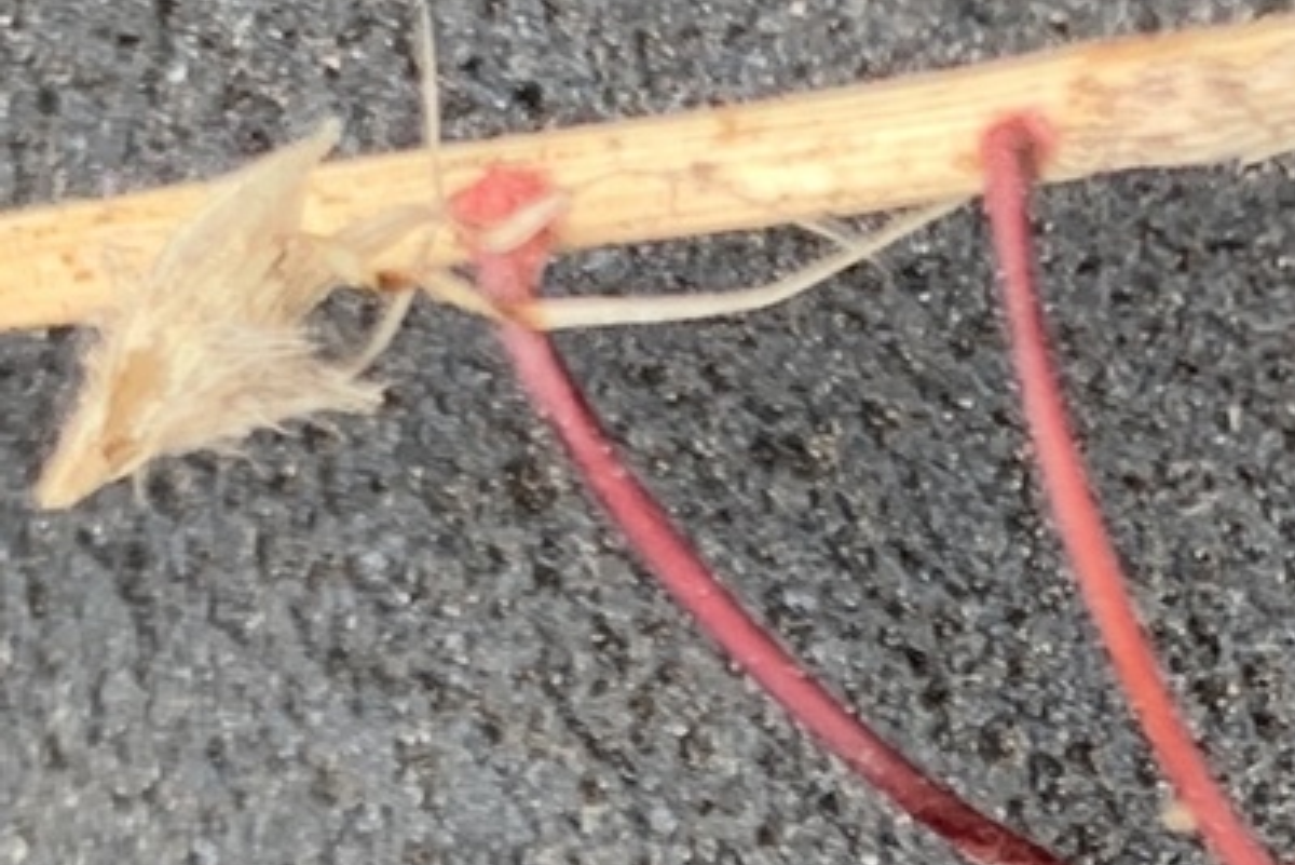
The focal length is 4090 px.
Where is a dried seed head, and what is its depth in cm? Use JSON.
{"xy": [218, 335], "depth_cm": 9.6}
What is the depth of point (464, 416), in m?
0.11
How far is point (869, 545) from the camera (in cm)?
11.1
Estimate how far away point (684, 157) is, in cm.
9.9
